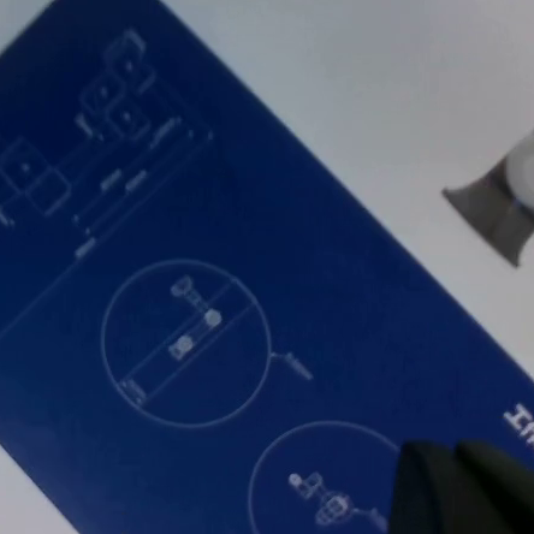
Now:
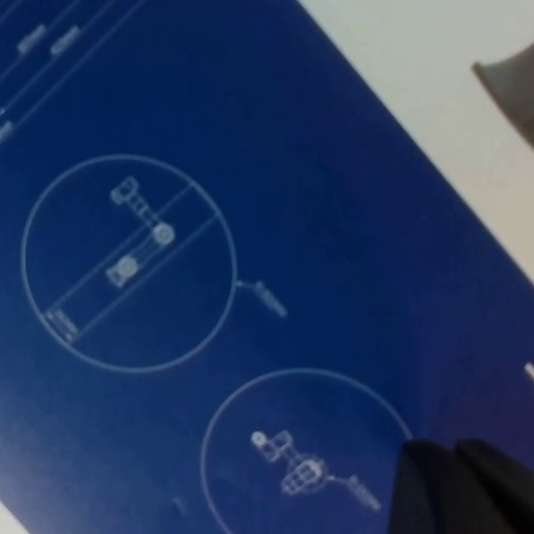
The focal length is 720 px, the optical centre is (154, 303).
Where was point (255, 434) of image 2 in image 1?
[292, 476]
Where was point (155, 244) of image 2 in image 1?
[206, 326]
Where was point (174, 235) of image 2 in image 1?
[221, 318]
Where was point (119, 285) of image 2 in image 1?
[179, 358]
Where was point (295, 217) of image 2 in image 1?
[314, 303]
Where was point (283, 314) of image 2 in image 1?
[309, 377]
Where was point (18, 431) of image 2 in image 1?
[98, 479]
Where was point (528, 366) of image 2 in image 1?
[506, 414]
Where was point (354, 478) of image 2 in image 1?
[374, 510]
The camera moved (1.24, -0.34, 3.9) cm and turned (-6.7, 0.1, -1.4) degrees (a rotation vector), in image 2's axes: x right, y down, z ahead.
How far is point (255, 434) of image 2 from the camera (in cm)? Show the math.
In image 1: (292, 476)
Lens distortion: small
With the camera's turn undone = (292, 476) rotated by (6.7, -0.1, 1.4) degrees = (285, 392)
Disparity in y = 392 - 434 = -42 px
Pixels from centre = 392 - 303 = 89 px
Depth = (focal length * move down - pixels from centre * move ahead) / disparity = (720 * (-0.34) - 89 * 3.9) / (-42) = (-244.8 - 347.1) / (-42) = -591.9 / (-42) = 14.1 cm
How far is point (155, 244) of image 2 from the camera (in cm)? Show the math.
In image 1: (206, 326)
Lens distortion: small
With the camera's turn undone = (206, 326) rotated by (6.7, -0.1, 1.4) degrees = (205, 243)
Disparity in x = 205 - 155 = 50 px
Pixels from centre = 205 - 154 = 51 px
Depth = (focal length * move right - pixels from centre * move ahead) / disparity = (720 * 1.24 - 51 * 3.9) / 50 = (892.8 - 198.9) / 50 = 693.9 / 50 = 13.9 cm
